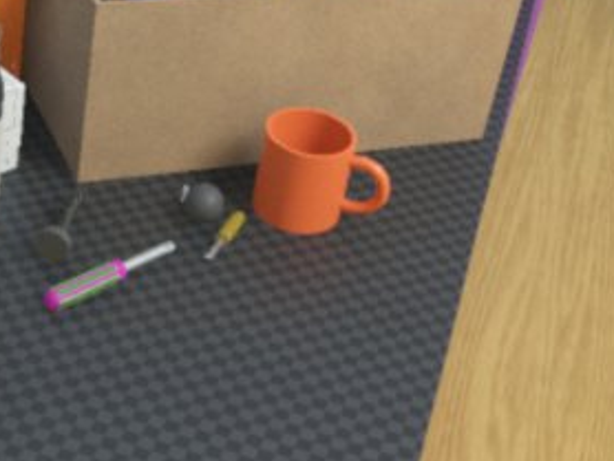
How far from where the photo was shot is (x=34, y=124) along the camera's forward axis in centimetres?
126.3

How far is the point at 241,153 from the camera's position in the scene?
1262 mm

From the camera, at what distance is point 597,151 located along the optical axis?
267.3 centimetres

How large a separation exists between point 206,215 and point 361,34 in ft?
0.696

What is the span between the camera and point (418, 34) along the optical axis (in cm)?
126.6

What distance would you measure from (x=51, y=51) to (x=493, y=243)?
1271 mm

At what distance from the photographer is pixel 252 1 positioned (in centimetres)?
116.8

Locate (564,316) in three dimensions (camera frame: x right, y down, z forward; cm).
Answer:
(39.0, 13.0, 225.1)

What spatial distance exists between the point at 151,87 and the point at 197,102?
4.8 cm

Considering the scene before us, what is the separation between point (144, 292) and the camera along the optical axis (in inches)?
43.47

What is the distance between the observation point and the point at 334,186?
1186 mm

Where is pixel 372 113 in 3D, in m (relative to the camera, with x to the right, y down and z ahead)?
(0.058, -0.105, 1.299)

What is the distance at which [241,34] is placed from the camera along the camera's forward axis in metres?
1.183

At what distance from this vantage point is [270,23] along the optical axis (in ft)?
3.901

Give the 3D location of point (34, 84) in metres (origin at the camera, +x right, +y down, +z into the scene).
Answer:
(-0.247, -0.132, 1.290)
